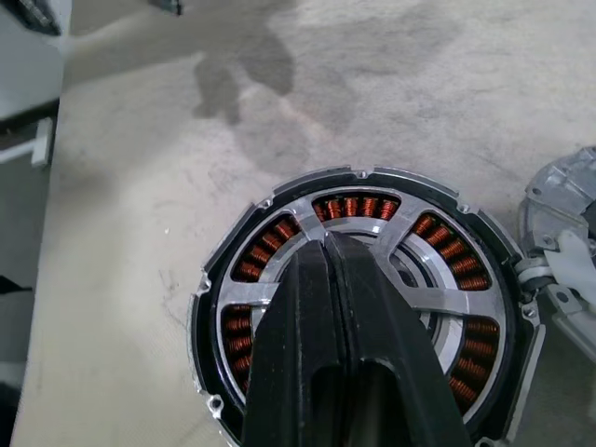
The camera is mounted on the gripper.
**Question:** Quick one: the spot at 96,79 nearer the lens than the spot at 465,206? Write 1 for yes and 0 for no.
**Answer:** 0

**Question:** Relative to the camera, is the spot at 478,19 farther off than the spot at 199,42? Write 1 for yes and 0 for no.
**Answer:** 0

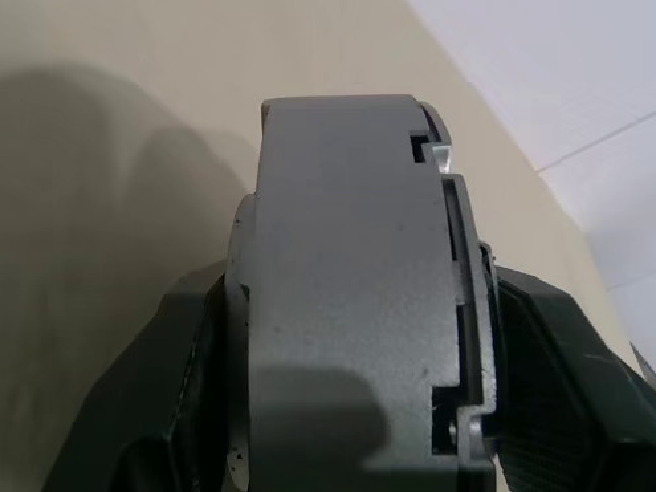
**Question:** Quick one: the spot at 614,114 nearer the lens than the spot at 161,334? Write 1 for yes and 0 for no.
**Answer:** 0

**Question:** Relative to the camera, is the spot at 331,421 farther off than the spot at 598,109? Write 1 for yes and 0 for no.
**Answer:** 0

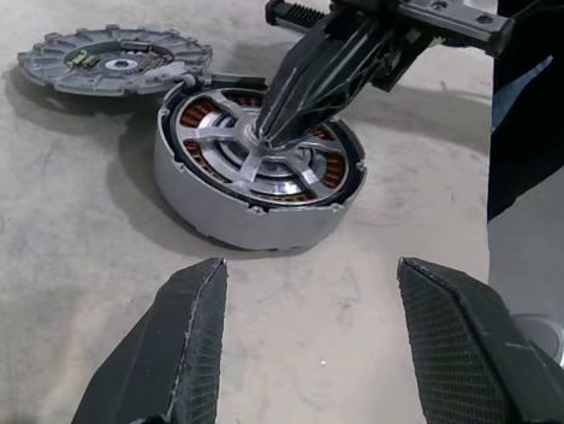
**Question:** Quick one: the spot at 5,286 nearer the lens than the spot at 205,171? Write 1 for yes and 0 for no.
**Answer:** 1

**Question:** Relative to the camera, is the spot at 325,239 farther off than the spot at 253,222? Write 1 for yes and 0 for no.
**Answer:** 1

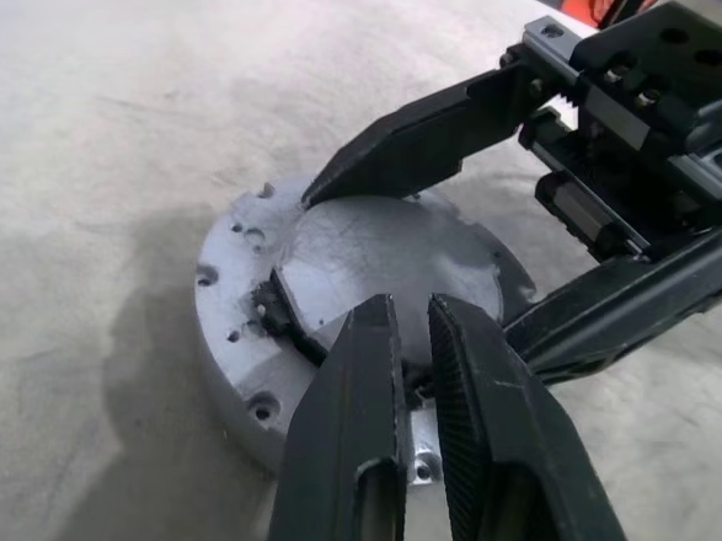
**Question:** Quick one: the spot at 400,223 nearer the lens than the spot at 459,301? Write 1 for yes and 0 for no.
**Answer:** 0

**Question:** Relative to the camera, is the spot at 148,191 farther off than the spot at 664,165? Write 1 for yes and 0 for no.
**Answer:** 1

